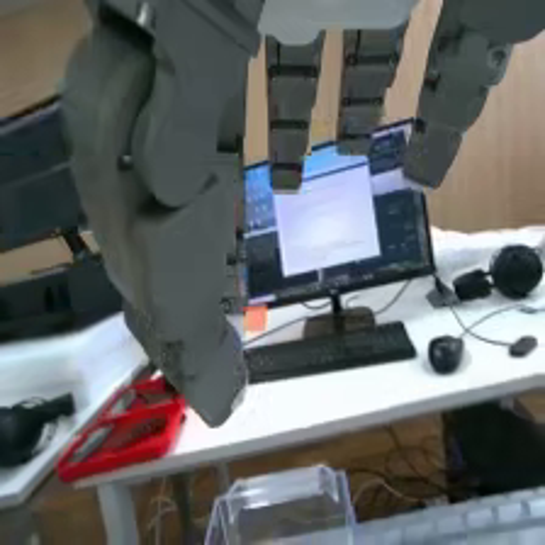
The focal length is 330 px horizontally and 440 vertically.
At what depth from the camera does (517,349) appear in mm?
627

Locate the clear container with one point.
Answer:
(283, 490)

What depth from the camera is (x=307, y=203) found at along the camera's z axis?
3.123 feet

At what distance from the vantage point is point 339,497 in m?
0.26

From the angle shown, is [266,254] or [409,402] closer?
[409,402]

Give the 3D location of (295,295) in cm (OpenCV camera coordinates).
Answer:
(5.6, 5.2, 95.5)

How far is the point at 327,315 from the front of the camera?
1.03 metres

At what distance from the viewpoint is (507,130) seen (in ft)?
7.81

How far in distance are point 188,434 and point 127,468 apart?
0.11m

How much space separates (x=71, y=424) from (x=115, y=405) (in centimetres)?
12.4

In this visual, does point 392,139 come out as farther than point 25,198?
No

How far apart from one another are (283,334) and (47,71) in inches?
109.88

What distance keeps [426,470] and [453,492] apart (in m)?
0.38

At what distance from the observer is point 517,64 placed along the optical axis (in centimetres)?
237.0

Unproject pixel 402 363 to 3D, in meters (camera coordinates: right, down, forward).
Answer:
(0.265, 0.146, 0.696)

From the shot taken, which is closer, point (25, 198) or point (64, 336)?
point (64, 336)

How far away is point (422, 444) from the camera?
1649 millimetres

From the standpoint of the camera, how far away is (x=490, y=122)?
236.6 cm
